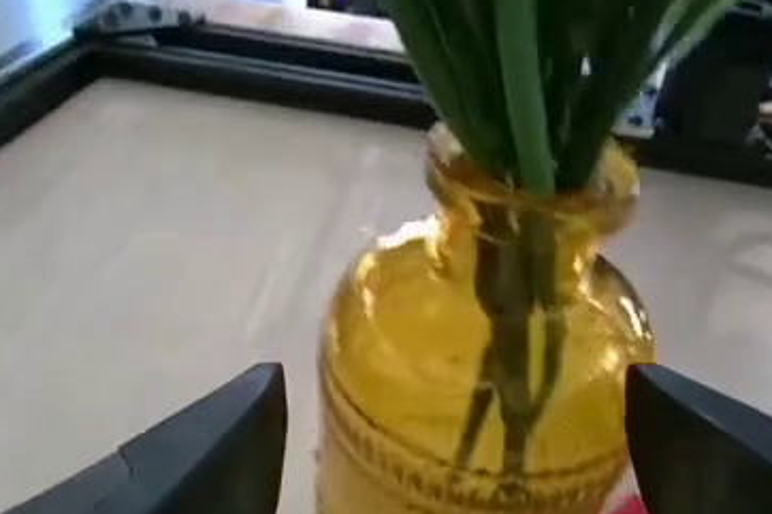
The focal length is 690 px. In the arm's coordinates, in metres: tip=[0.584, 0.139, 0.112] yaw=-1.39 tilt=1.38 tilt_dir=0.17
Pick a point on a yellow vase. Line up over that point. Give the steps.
Yellow vase: pixel (485, 333)
Going straight down, the gripper lands at: (454, 398)
Error right in the picture ~ 0.002 m
Error up in the picture ~ -0.003 m
Picture right, in the arm's axes = (cos(yaw), sin(yaw)) = (cos(-1.39), sin(-1.39)) = (0.180, -0.984)
Picture up, in the arm's axes = (-sin(yaw), cos(yaw)) = (0.984, 0.180)
Move = error right * picture right + error up * picture up = 0.002 * (0.180, -0.984) + (-0.003) * (0.984, 0.180) = (-0.003, -0.003) m
Target = tip + move = (0.584, 0.139) + (-0.003, -0.003) = (0.581, 0.136) m
Distance to move = sqrt((-0.003)**2 + (-0.003)**2) = 0.004 m
Lined up to begin with (within 0.02 m)? 0.004 < 0.02, so yes
